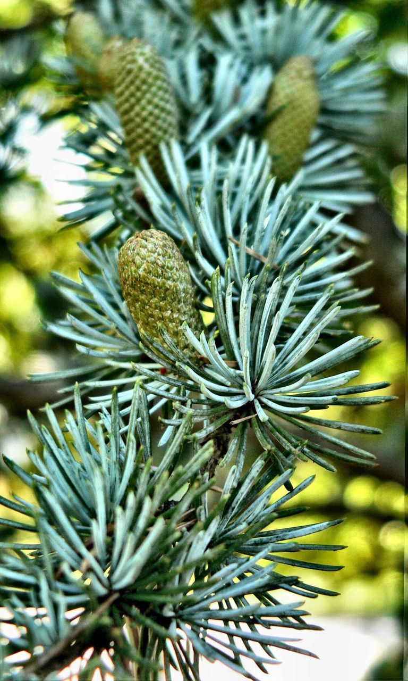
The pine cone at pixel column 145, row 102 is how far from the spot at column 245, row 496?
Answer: ~121 millimetres
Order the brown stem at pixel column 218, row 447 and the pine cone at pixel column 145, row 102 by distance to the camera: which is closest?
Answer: That's the brown stem.
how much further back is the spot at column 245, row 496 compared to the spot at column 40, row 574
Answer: Roughly 33 millimetres farther from the camera.
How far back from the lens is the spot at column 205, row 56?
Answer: Looks like 321 millimetres.
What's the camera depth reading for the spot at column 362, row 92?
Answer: The spot at column 362, row 92 sits about 322 millimetres away.
